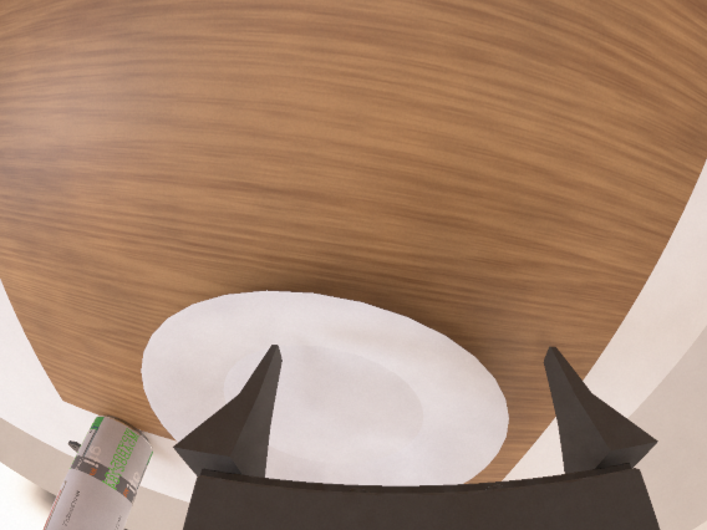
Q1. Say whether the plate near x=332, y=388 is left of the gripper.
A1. yes

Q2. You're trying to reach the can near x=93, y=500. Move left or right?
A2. left

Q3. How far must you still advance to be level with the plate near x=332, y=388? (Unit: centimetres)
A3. approximately 1.7 centimeters

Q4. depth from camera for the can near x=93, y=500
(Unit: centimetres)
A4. approximately 16.5 centimeters

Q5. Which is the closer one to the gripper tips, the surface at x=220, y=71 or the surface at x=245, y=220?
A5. the surface at x=245, y=220

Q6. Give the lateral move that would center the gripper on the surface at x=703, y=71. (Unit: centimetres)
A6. 10.2 centimeters right

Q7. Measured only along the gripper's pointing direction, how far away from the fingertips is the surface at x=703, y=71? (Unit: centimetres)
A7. approximately 2.3 centimeters

